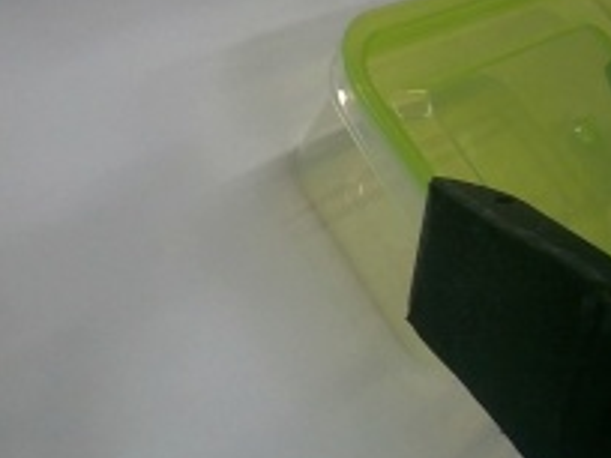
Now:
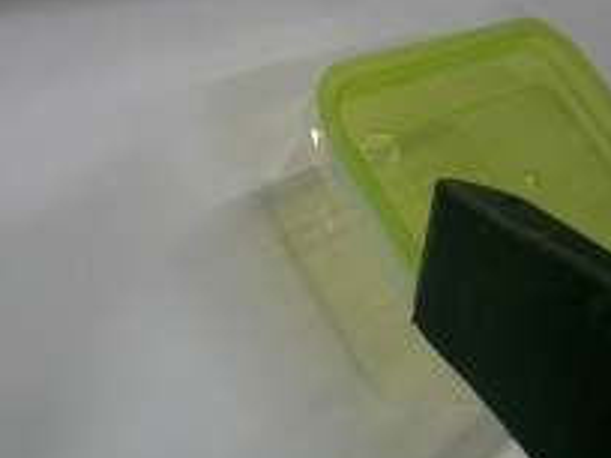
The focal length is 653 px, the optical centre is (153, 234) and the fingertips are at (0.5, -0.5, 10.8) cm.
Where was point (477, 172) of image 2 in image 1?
[520, 126]
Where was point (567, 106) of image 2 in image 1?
out of view
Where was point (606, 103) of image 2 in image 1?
out of view
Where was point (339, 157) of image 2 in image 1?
[369, 116]
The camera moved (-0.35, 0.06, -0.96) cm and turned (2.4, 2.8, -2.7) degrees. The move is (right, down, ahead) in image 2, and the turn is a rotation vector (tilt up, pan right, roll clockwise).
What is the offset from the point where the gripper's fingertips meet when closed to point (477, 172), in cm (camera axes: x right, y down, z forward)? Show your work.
Same point in image 1: (520, 126)
Lens distortion: small
With the camera's turn undone = (520, 126) rotated by (-2.4, -2.8, 2.7) degrees = (481, 172)
Disparity in x = 481 − 477 = 4 px, too small to triangulate
Estimated depth ≈ 20.2 cm
Right of the camera = (x − centre x) × depth / focal length = (477 − 153) × 20.2 / 653 = 10.0 cm
Down from the camera = (y − centre y) × depth / focal length = (172 − 234) × 20.2 / 653 = -1.9 cm
Offset = (right, down, depth) − fingertips = (10.0, -1.9, 20.2) − (0.5, -0.5, 10.8) = (9.5, -1.4, 9.4) cm
Between the fingers? no
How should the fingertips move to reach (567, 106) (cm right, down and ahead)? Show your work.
Same point in image 1: out of view, so can't triangulate
Estimated depth ≈ 23.9 cm
Right of the camera = (x − centre x) × depth / focal length = (567 − 153) × 23.9 / 653 = 15.2 cm
Down from the camera = (y − centre y) × depth / focal length = (106 − 234) × 23.9 / 653 = -4.7 cm
Offset = (right, down, depth) − fingertips = (15.2, -4.7, 23.9) − (0.5, -0.5, 10.8) = (14.7, -4.2, 13.1) cm
Between the fingers? no
